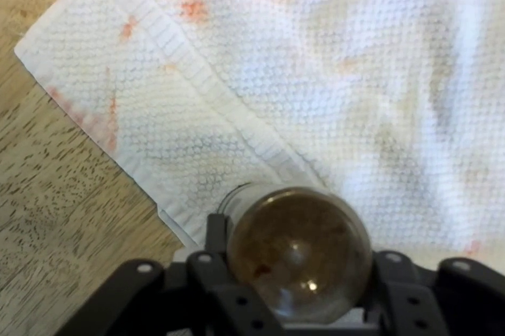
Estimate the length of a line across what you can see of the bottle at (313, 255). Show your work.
Physical size ≈ 4.7 cm
Opposite edges: (227, 251), (372, 258)
Size in pixels = √((372 − 227)² + (258 − 251)²) = 145 px
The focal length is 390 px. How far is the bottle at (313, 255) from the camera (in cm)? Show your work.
Distance from the camera = focal length × physical size ÷ size in pixels = 390 × 4.7 ÷ 145 = 12.6 cm
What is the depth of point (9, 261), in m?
0.230
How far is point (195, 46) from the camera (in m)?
0.215
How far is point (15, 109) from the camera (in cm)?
22.1
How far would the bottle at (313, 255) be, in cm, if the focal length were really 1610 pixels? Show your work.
Distance from the camera = focal length × physical size ÷ size in pixels = 1610 × 4.7 ÷ 145 = 52.2 cm
